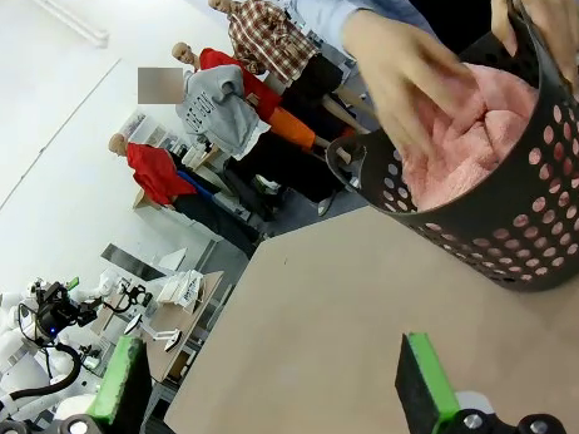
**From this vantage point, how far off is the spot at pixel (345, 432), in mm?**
I'd say 567 millimeters.

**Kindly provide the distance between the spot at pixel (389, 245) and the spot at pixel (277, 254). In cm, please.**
I get 47.2 centimeters.

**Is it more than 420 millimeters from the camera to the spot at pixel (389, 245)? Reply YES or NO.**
YES.

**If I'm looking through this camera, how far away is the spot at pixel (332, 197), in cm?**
Depth: 355.0 centimeters.

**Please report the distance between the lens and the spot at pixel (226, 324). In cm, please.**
Maybe 119.0 centimeters.

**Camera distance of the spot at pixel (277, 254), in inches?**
Somewhere near 47.2 inches.

